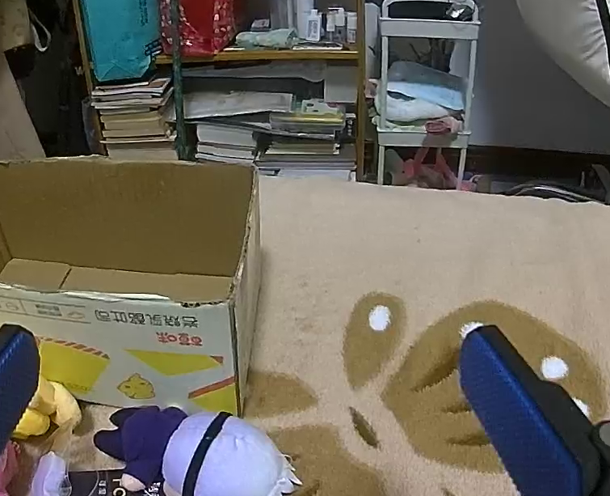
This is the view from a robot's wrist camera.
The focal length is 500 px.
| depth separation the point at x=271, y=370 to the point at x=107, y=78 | 73.0 cm |
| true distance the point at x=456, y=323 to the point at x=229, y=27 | 93.7 cm |
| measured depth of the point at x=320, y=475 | 28.6 cm |
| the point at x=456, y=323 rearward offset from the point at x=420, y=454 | 9.0 cm |
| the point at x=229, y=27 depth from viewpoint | 106.8 cm |
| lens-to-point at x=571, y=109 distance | 132.4 cm |
